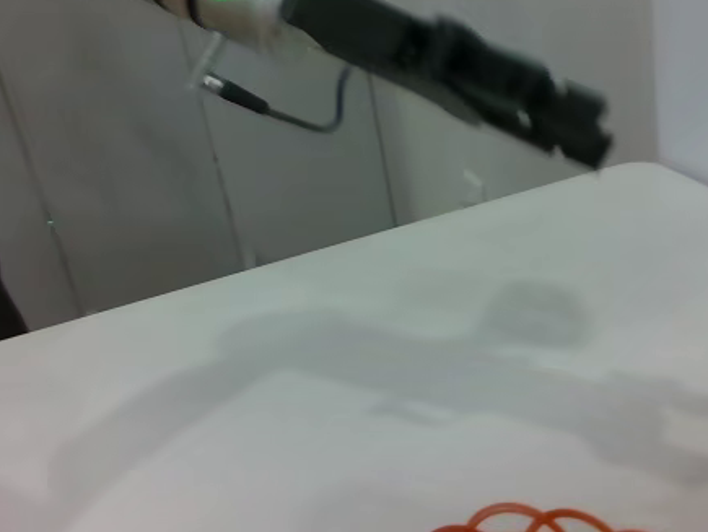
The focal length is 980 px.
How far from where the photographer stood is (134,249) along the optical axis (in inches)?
81.57

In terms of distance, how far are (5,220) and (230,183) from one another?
0.45 meters

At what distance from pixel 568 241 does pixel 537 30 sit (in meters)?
0.52

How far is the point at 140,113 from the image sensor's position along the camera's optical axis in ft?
6.35

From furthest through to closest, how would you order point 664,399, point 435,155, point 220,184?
point 220,184 > point 435,155 > point 664,399

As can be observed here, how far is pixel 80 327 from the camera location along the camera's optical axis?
0.75 m

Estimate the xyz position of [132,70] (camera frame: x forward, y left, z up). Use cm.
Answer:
(189.0, 42.3, 37.4)

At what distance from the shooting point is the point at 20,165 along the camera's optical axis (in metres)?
1.95

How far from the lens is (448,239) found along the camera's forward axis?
785mm

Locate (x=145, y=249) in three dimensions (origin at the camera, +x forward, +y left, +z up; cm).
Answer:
(207.7, 43.7, 3.5)

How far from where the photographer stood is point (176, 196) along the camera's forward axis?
6.671 feet

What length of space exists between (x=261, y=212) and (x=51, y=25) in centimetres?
56.2

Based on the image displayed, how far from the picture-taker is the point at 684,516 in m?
0.47

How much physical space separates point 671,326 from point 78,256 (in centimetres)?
163.3

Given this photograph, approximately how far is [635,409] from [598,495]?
7.6 centimetres

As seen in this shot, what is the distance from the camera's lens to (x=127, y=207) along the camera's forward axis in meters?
2.02

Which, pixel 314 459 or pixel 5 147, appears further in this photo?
pixel 5 147

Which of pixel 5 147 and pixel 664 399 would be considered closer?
pixel 664 399

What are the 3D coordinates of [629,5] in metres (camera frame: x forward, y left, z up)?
(0.985, -0.277, 0.262)

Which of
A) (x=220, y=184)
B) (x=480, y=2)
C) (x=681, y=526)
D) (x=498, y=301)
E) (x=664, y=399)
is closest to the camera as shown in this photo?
(x=681, y=526)

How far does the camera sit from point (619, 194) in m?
0.81

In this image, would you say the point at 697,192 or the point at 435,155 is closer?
the point at 697,192

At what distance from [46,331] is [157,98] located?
1246 mm
